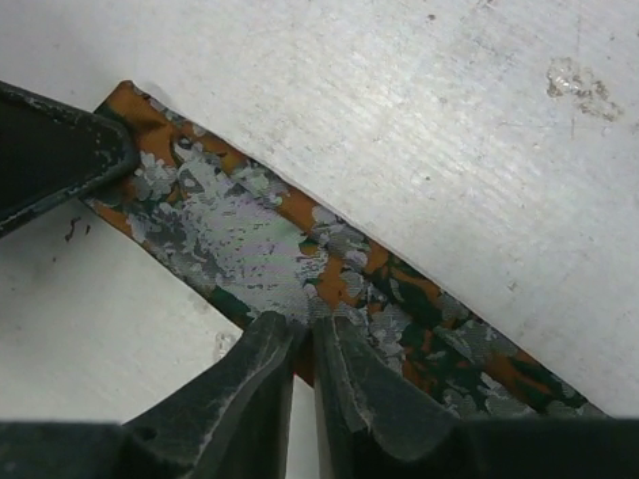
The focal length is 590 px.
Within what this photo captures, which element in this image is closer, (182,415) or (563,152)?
(182,415)

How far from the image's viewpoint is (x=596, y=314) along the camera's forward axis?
0.157 metres

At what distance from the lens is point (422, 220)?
0.541ft

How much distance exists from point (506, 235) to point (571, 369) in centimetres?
4.0

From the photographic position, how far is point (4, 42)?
190mm

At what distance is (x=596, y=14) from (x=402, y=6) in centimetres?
5.1

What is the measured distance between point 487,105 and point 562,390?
0.260 feet

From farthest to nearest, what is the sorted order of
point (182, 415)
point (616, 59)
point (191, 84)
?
point (191, 84) > point (616, 59) > point (182, 415)

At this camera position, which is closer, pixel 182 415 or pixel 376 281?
pixel 182 415

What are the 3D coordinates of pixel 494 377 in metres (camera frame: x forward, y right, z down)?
(0.157, 0.047, 0.037)

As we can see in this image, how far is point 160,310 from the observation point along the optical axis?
18.0 cm

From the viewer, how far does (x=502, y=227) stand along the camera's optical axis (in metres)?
0.161

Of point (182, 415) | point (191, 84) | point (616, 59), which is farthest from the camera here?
point (191, 84)

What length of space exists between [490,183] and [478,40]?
0.130 feet

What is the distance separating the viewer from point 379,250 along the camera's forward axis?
0.165 m

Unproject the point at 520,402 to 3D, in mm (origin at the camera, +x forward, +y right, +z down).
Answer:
(155, 53, 43)

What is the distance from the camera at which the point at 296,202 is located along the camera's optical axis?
0.556ft

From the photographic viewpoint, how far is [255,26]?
0.174 metres

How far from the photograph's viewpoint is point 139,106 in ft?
0.582

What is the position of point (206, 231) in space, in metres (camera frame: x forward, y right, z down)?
(0.171, -0.033, -0.002)

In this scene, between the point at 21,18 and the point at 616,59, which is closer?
the point at 616,59

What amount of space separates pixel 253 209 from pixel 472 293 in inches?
2.60

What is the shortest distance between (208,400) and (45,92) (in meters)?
0.142
